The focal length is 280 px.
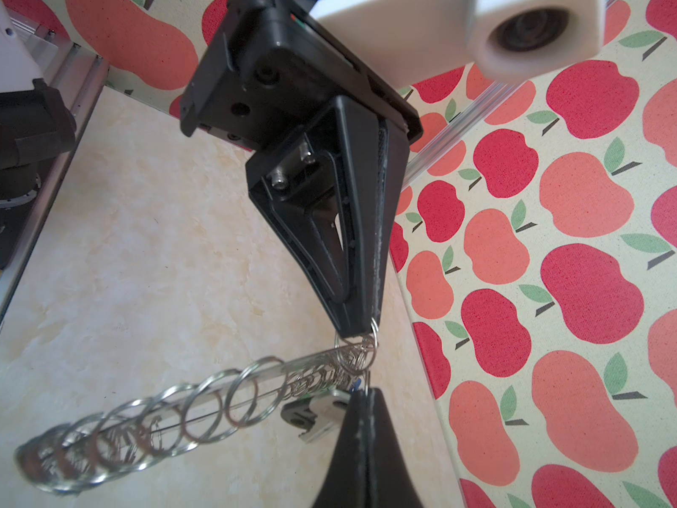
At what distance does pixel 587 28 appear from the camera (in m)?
0.076

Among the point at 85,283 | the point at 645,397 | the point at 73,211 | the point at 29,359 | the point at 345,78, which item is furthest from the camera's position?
the point at 645,397

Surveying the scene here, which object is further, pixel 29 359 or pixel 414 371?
pixel 414 371

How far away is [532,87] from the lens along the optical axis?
2.159 ft

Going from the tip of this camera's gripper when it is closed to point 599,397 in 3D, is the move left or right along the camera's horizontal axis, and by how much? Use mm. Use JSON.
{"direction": "right", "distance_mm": 468}

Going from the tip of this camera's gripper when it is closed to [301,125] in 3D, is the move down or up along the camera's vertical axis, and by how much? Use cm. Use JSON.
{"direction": "up", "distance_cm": 9.4}

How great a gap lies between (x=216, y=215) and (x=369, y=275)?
0.502 metres

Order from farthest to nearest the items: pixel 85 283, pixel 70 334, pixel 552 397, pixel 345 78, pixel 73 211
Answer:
1. pixel 552 397
2. pixel 73 211
3. pixel 85 283
4. pixel 70 334
5. pixel 345 78

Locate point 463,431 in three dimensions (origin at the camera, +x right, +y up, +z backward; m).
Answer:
(0.293, -0.384, -0.649)

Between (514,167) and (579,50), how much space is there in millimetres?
697

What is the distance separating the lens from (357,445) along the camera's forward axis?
7.0 cm

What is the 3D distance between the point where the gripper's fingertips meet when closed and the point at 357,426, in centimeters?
2.1

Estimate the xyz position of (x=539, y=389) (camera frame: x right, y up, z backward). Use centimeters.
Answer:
(41.3, -25.9, -55.2)

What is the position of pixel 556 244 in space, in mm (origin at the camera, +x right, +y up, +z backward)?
(473, 19, -571)

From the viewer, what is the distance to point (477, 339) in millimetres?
661

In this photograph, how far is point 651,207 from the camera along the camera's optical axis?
0.467 m

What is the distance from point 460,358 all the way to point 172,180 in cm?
71.2

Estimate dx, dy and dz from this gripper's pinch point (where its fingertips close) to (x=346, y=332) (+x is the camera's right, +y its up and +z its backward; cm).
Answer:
(-0.5, 1.8, -1.7)

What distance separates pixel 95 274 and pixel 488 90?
891 millimetres

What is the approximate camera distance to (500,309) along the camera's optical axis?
0.634 metres

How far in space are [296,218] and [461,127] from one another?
81.1 cm

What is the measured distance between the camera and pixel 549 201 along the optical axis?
594mm

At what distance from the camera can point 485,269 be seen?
67.6 centimetres

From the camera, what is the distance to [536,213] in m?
0.609

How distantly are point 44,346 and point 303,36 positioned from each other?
412 mm

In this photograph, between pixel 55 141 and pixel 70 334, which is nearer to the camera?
pixel 55 141

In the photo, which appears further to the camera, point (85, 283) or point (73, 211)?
point (73, 211)
